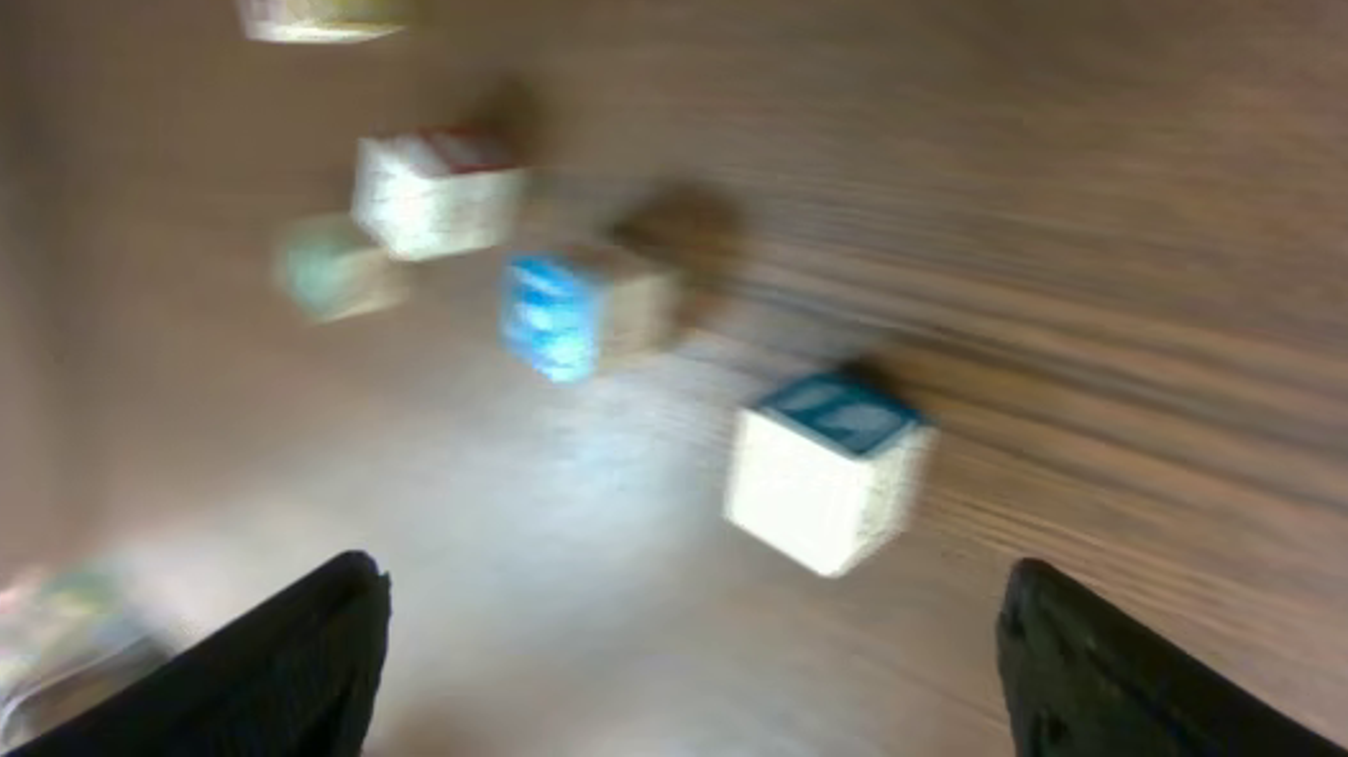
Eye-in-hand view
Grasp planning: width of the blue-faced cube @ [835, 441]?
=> around 1.8 in
